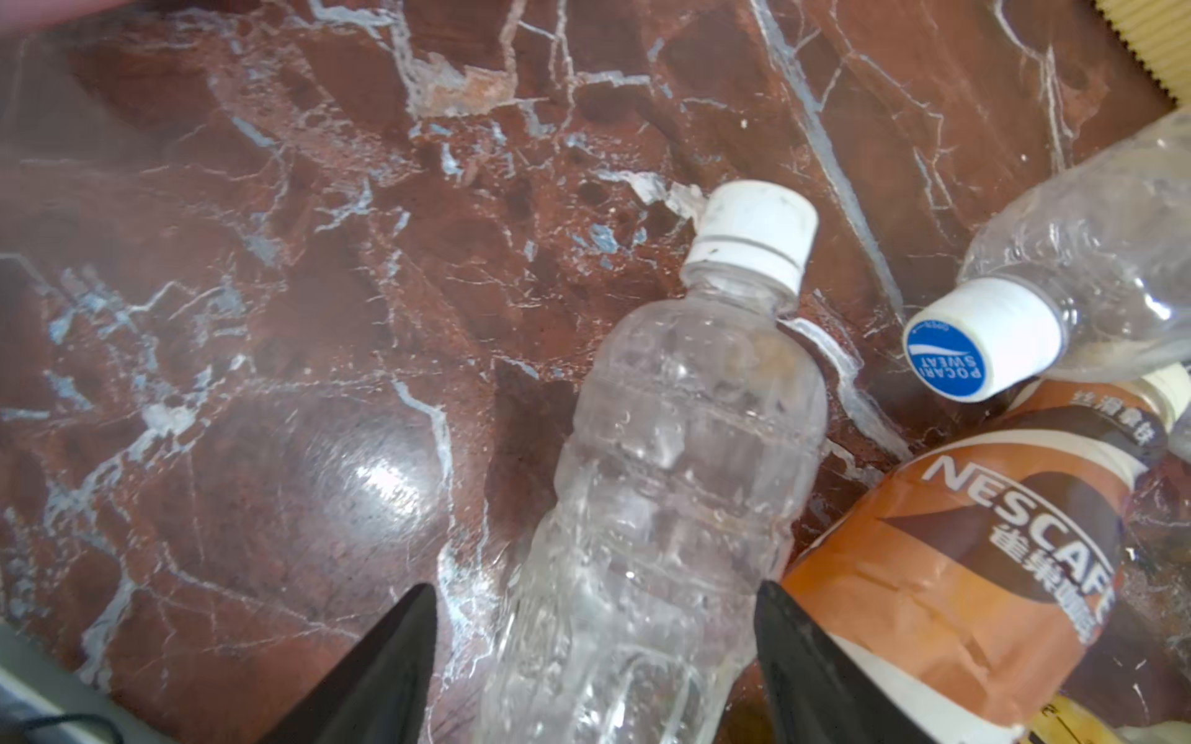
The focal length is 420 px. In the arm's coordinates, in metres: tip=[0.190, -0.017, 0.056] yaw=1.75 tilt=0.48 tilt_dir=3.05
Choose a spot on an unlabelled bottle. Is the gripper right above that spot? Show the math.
Unlabelled bottle: at (602, 675)
Spot straight below the gripper: (568, 524)
Offset right in the picture ~ 0.003 m
Offset up in the picture ~ -0.012 m
Picture right, in the arm's axes = (cos(yaw), sin(yaw)) = (cos(1.75), sin(1.75)) = (-0.178, 0.984)
Picture up, in the arm's axes = (-sin(yaw), cos(yaw)) = (-0.984, -0.178)
Move = offset right * picture right + offset up * picture up = 0.003 * (-0.178, 0.984) + (-0.012) * (-0.984, -0.178) = (0.011, 0.005) m
Goal = tip + move = (0.190, -0.017) + (0.011, 0.005) = (0.201, -0.012) m
Length of the move = sqrt(0.011**2 + 0.005**2) = 0.012 m
Lined up (within 0.02 m)? 0.012 < 0.02, so yes
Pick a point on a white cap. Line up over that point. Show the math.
White cap: at (758, 225)
Spot straight below the gripper: (568, 524)
Offset right in the picture ~ 0.044 m
Offset up in the picture ~ 0.085 m
Picture right, in the arm's axes = (cos(yaw), sin(yaw)) = (cos(1.75), sin(1.75)) = (-0.178, 0.984)
Picture up, in the arm's axes = (-sin(yaw), cos(yaw)) = (-0.984, -0.178)
Move = offset right * picture right + offset up * picture up = 0.044 * (-0.178, 0.984) + 0.085 * (-0.984, -0.178) = (-0.091, 0.028) m
Goal = tip + move = (0.190, -0.017) + (-0.091, 0.028) = (0.099, 0.011) m
Length of the move = sqrt((-0.091)**2 + 0.028**2) = 0.095 m
Lined up before the move (within 0.02 m)? 0.095 >= 0.02, so no
